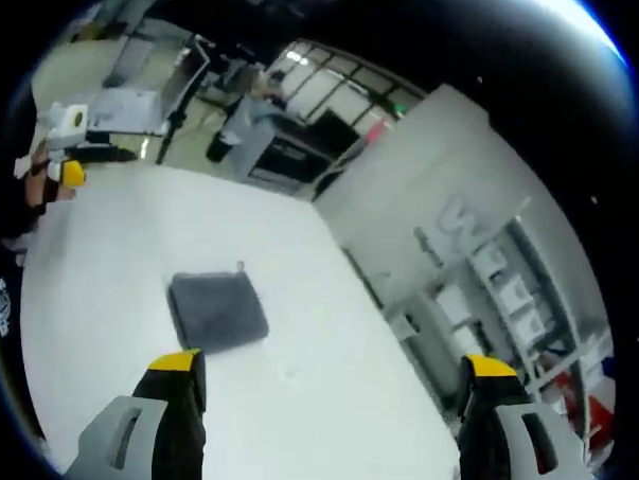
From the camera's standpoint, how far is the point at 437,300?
1.94m

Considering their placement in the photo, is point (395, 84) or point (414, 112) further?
point (395, 84)

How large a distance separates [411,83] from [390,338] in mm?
3851

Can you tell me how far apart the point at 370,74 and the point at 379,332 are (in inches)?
175.62

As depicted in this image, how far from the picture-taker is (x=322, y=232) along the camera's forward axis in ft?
3.55

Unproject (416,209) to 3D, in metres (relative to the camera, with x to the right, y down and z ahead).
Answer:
(1.130, -0.371, 2.436)

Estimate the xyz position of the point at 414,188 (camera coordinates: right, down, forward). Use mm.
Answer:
(1116, -627, 2442)

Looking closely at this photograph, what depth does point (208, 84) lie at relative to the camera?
127.74 inches

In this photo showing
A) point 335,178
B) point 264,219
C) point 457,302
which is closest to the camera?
point 264,219

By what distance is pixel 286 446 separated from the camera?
0.31 meters

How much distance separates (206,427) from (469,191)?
277.8 cm

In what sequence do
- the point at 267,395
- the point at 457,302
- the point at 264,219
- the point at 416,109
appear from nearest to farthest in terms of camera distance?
1. the point at 267,395
2. the point at 264,219
3. the point at 457,302
4. the point at 416,109

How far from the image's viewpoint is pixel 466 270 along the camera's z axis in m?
2.06

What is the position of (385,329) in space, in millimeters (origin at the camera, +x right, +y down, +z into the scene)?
(283, 382, 887)

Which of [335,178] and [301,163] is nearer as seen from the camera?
[301,163]

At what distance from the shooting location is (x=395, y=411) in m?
0.57

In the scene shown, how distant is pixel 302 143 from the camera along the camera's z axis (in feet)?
7.55

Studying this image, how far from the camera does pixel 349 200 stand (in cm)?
283.1

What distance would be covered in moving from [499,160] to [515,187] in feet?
1.17

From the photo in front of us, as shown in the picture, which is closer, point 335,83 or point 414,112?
point 414,112

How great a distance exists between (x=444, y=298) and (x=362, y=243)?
4.079 ft

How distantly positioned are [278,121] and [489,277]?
2.61m

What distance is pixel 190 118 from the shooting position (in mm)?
2404
